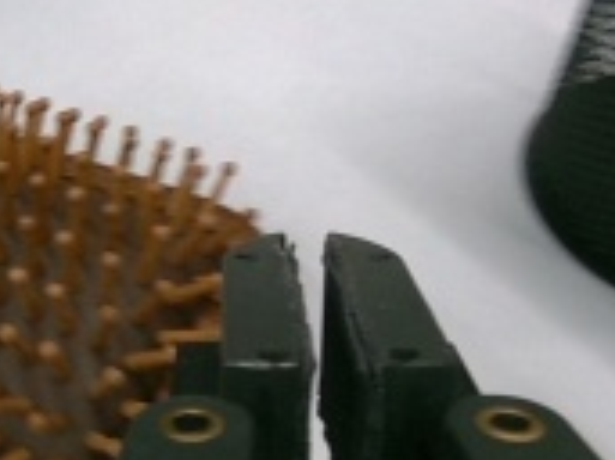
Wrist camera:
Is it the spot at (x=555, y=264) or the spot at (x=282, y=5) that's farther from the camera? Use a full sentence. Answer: Between the spot at (x=555, y=264) and the spot at (x=282, y=5), the object deeper in the scene is the spot at (x=282, y=5).
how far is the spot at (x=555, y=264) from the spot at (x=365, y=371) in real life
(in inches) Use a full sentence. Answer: The estimated distance from the spot at (x=555, y=264) to the spot at (x=365, y=371) is 5.0 inches.
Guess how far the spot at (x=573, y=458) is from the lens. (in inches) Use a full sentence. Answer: The image puts the spot at (x=573, y=458) at a depth of 2.6 inches.
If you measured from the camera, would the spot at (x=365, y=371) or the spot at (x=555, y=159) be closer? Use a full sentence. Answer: The spot at (x=365, y=371) and the spot at (x=555, y=159) differ in depth, and the closer of them is the spot at (x=365, y=371).
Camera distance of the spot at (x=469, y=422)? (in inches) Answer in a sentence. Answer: The camera's distance to the spot at (x=469, y=422) comes out to 2.7 inches.
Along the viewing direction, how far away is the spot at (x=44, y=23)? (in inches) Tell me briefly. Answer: The depth at the spot at (x=44, y=23) is 9.4 inches.
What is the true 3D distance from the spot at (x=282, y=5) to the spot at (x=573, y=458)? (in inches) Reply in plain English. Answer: Straight-line distance, the spot at (x=282, y=5) to the spot at (x=573, y=458): 8.3 inches.
